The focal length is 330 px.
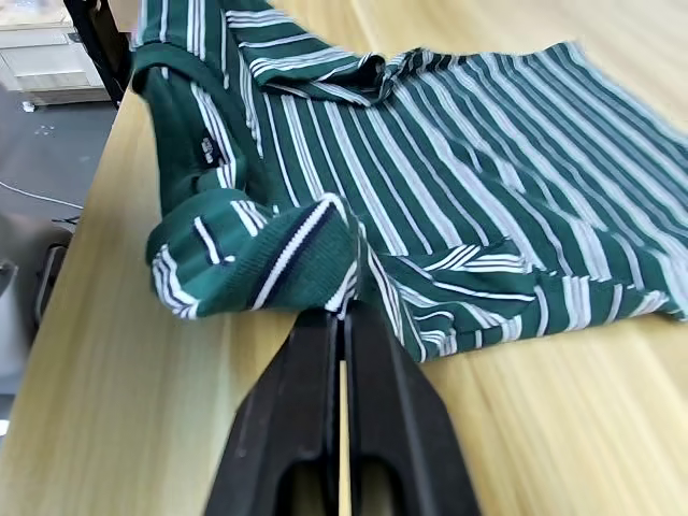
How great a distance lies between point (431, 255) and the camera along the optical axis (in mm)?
193

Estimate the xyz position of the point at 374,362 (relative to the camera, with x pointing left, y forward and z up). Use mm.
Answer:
(-6, 68, -17)

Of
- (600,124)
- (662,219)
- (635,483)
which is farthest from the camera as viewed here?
(600,124)

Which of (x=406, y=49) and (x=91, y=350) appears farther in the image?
(x=406, y=49)

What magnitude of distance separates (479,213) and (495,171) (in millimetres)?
49

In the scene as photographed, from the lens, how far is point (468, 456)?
0.475 feet

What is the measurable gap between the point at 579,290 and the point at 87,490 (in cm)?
25.0

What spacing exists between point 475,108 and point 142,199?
0.277m

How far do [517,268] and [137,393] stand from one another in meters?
0.207

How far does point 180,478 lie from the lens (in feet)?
0.447

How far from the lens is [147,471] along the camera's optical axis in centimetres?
13.7

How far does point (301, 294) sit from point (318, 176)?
15.9 cm

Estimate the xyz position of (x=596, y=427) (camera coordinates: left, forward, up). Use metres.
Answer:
(-0.118, 0.153, -0.070)

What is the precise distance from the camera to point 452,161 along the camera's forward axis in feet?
0.791

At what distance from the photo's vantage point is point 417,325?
0.158m

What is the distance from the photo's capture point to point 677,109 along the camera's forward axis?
302mm

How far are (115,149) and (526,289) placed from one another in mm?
301

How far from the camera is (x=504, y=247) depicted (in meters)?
0.196

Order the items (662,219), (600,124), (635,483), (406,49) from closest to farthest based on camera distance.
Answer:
(635,483) → (662,219) → (600,124) → (406,49)

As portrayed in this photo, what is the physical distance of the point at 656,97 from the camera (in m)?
0.311

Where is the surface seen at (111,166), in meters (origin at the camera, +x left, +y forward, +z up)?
(0.171, 0.239, 0.083)

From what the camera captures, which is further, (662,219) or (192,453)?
(662,219)

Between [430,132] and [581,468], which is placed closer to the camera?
[581,468]
